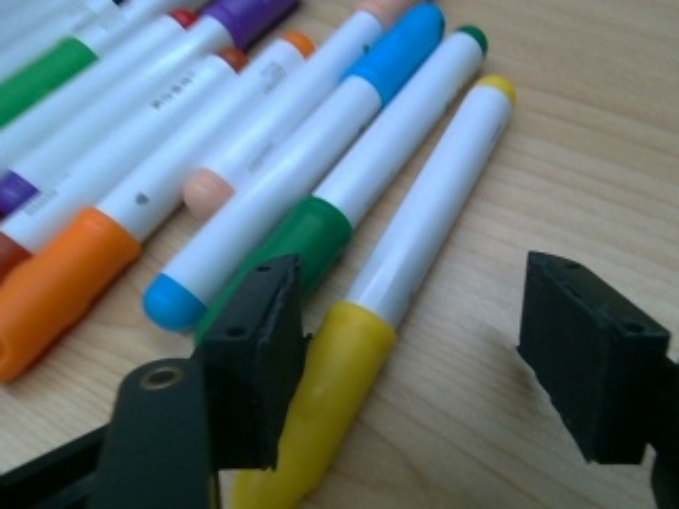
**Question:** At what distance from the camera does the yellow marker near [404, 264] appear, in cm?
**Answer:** Depth: 11.4 cm.

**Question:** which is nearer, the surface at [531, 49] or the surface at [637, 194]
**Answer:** The surface at [637, 194] is closer to the camera.

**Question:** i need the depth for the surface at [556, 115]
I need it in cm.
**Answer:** 15.0 cm.

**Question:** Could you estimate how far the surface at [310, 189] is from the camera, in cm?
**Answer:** I'd say 13.4 cm.

